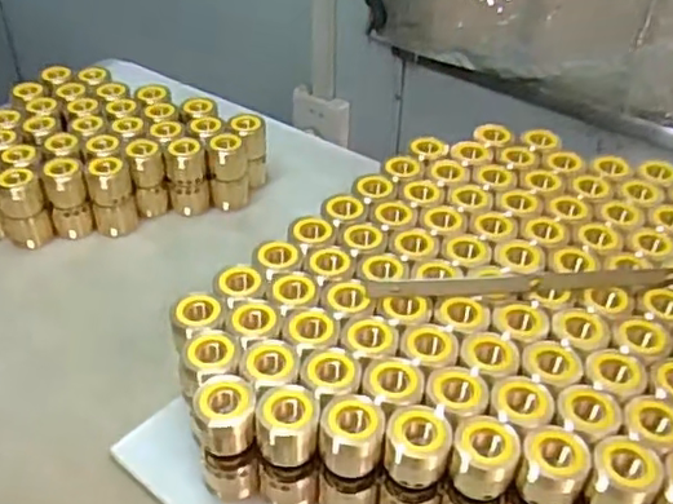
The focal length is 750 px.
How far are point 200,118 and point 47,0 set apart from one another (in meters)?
0.832

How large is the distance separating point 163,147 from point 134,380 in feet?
0.825

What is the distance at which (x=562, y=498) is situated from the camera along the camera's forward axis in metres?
0.457

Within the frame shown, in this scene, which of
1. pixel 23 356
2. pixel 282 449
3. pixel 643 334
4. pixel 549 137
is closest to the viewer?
pixel 282 449

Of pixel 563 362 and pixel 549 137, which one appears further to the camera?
pixel 549 137

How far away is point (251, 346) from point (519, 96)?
0.519 meters

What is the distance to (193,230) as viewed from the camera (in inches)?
30.21

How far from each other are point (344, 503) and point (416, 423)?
86 millimetres

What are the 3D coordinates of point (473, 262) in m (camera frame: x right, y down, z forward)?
(0.109, 0.009, 0.595)

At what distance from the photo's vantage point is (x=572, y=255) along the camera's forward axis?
59.0 cm

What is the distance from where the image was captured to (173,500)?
52.2cm

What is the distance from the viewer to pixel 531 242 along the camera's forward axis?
0.615 m

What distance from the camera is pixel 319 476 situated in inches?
19.70

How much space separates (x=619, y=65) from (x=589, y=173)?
166 millimetres

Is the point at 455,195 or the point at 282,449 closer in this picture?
the point at 282,449

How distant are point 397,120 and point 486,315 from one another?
51.5 cm

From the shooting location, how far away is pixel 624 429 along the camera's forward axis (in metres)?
0.473

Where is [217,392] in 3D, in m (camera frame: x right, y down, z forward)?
(-0.077, 0.091, 0.482)

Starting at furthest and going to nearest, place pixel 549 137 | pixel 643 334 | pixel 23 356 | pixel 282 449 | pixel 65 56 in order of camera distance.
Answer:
pixel 65 56
pixel 549 137
pixel 23 356
pixel 643 334
pixel 282 449

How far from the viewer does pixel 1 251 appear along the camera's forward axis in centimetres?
73.4

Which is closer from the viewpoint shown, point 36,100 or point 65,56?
point 36,100

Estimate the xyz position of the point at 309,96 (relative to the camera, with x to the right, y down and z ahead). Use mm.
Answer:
(-39, -222, 1066)

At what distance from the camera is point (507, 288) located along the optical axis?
56.1 cm
